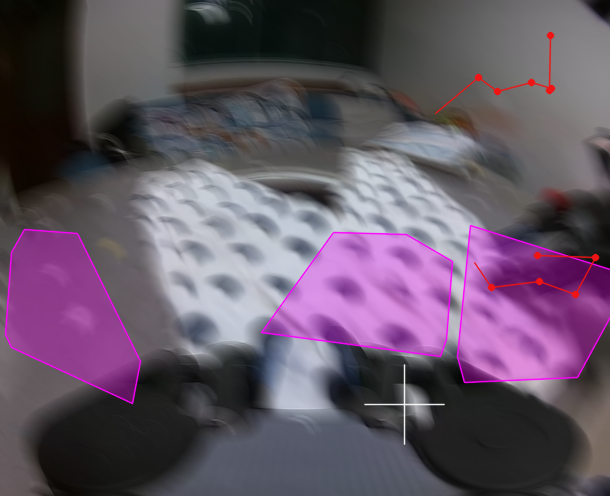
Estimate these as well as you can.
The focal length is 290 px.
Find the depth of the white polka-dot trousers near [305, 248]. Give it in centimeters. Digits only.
24.9

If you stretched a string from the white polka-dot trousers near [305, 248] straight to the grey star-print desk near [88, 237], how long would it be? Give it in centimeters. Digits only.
26.8

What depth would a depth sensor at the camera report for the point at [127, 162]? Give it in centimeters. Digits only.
120.3

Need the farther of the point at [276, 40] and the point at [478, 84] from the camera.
point at [276, 40]

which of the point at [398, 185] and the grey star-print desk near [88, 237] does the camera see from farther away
point at [398, 185]

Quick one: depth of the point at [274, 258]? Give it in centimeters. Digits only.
23.8

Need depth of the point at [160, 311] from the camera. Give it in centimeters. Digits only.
19.3

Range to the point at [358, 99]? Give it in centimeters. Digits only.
195.3

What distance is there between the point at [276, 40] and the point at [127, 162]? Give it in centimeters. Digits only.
197.5

